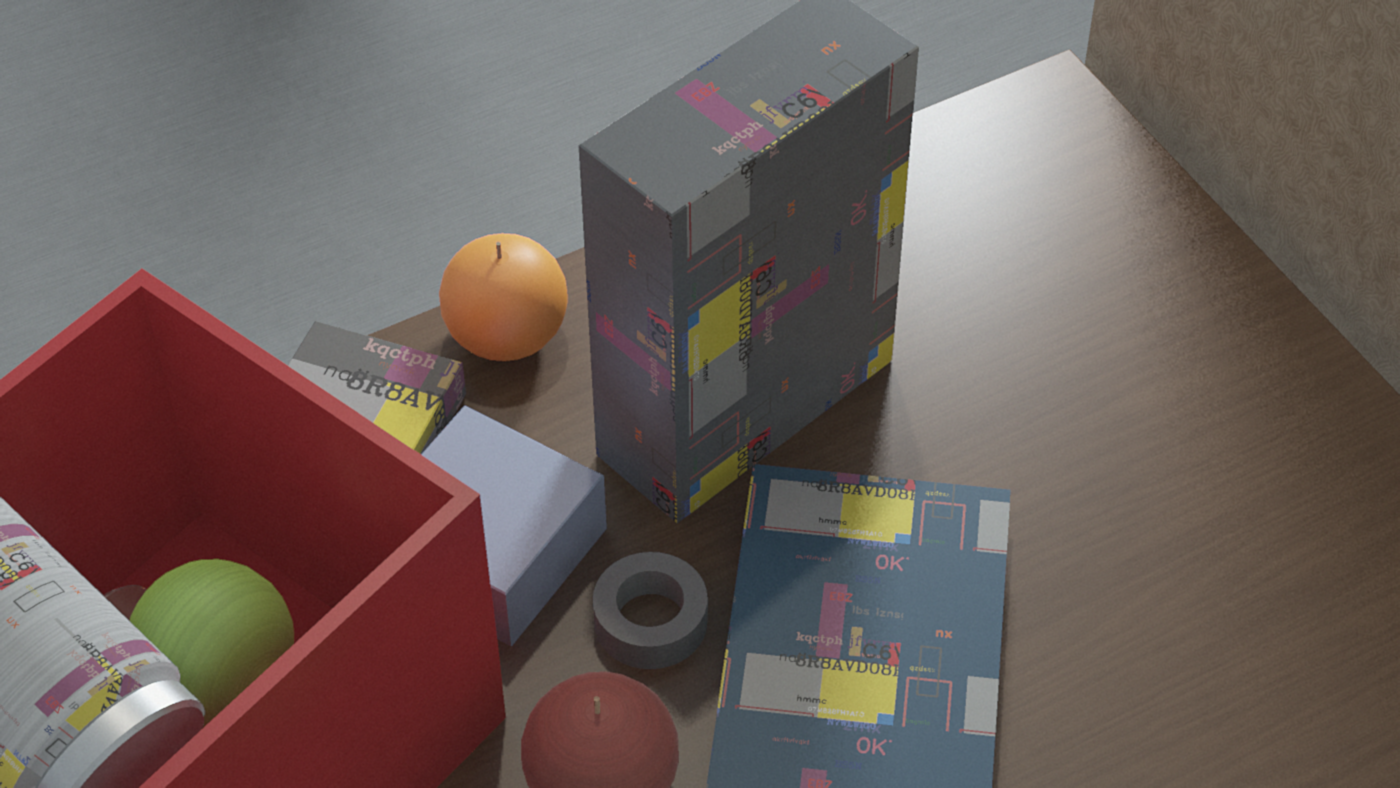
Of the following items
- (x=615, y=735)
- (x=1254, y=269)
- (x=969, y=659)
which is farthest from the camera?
(x=1254, y=269)

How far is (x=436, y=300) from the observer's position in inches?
92.10

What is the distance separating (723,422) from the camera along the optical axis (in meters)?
1.203

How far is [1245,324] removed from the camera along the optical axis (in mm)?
1312

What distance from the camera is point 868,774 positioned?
3.650 ft

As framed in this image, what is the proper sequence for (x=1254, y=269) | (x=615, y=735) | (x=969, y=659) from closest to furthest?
(x=615, y=735) < (x=969, y=659) < (x=1254, y=269)

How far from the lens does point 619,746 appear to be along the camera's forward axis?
108.0 cm

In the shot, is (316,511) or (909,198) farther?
(909,198)

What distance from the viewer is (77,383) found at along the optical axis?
1.101 metres

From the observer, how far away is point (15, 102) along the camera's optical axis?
2509mm

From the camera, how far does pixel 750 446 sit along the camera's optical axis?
1.238 meters

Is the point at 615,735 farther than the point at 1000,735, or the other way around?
the point at 1000,735

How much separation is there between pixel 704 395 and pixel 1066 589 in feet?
0.652

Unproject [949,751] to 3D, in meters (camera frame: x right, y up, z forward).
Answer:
(0.111, -0.159, 1.120)

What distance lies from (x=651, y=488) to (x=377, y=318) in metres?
1.135

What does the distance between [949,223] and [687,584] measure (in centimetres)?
28.8

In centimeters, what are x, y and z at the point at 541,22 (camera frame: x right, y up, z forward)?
(-16.2, 38.0, 258.1)

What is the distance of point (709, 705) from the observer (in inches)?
45.85

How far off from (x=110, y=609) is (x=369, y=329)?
4.427ft

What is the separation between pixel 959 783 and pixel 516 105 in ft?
4.912

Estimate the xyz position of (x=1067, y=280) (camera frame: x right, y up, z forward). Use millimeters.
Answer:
(194, 60, 1332)

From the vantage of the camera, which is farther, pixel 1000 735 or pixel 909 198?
pixel 909 198

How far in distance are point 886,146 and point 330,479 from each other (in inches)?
11.65
